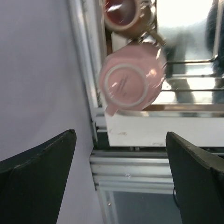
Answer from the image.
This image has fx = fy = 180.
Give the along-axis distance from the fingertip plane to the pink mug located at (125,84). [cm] About 6.5 centimeters
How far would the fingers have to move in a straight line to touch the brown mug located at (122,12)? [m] About 0.128 meters
